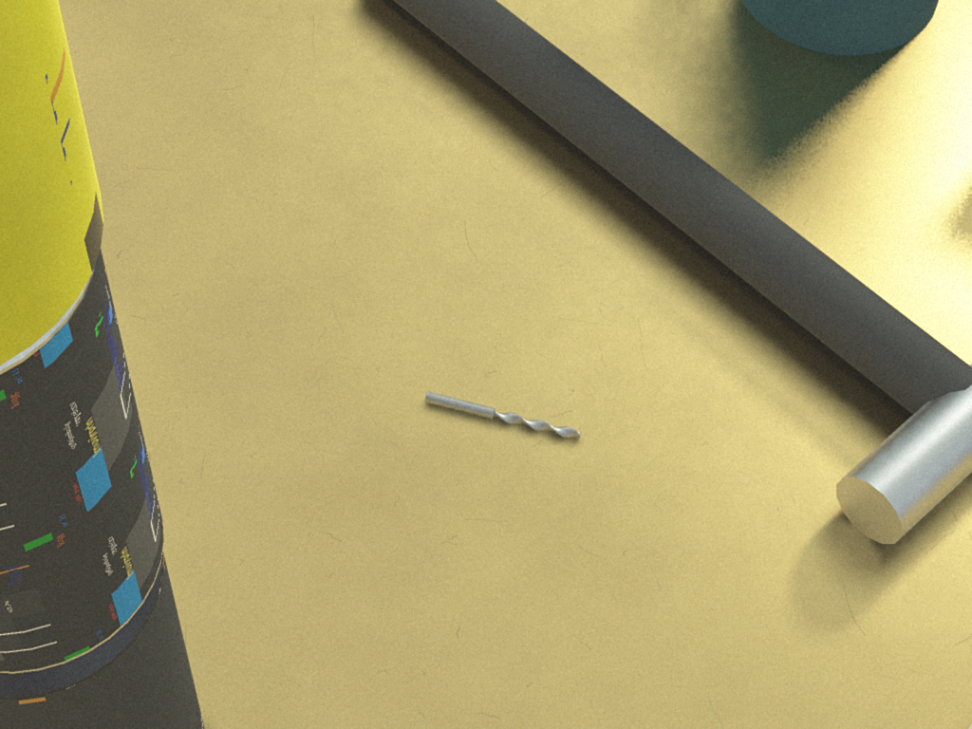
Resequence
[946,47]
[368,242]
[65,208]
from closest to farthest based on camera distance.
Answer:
[65,208]
[368,242]
[946,47]

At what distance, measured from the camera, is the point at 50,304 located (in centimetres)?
31.3

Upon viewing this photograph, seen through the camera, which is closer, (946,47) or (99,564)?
(99,564)

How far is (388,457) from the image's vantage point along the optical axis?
23.57 inches

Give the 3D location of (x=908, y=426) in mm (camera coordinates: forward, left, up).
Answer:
(585, -138, -20)

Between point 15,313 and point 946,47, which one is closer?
point 15,313

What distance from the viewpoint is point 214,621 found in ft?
1.844

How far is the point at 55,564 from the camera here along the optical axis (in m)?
0.382

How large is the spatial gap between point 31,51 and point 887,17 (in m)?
0.487

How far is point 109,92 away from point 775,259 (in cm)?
26.3

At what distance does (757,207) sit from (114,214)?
0.762ft

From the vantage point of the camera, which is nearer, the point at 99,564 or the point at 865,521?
the point at 99,564

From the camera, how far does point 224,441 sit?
600 mm

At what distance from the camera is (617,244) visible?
2.147 feet

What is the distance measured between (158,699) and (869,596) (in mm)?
236

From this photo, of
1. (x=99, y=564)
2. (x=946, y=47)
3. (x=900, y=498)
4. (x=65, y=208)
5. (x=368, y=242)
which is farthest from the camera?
(x=946, y=47)

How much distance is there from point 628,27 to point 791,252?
14.5 cm

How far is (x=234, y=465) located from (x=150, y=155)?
0.466ft

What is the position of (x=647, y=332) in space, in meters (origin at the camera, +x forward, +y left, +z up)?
(0.632, -0.057, 0.011)

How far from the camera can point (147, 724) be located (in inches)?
18.24

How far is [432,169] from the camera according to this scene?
2.205 ft

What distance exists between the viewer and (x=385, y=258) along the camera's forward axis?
64.7cm

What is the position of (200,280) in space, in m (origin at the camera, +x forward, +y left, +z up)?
(0.639, 0.102, 0.030)
